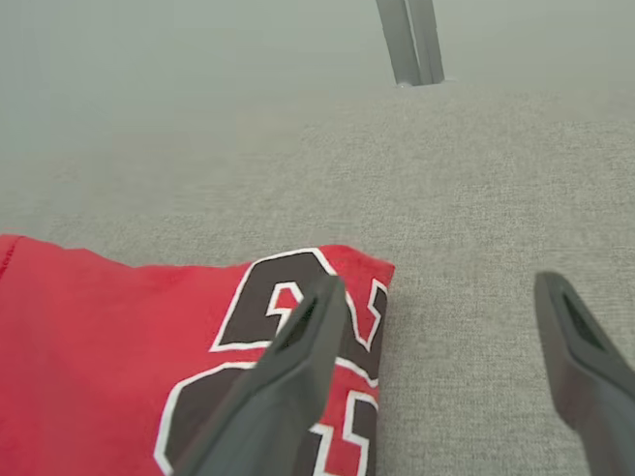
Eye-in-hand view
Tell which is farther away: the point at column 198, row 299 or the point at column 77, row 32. point at column 77, row 32
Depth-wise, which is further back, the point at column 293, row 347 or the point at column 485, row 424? point at column 485, row 424
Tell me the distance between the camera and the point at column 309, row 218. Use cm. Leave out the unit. 28.5
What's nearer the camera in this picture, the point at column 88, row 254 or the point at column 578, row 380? point at column 578, row 380
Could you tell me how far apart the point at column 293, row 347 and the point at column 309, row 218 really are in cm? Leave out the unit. 19.9
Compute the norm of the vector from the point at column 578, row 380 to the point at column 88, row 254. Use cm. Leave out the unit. 22.4
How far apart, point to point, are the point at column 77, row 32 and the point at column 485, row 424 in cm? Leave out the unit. 88.2
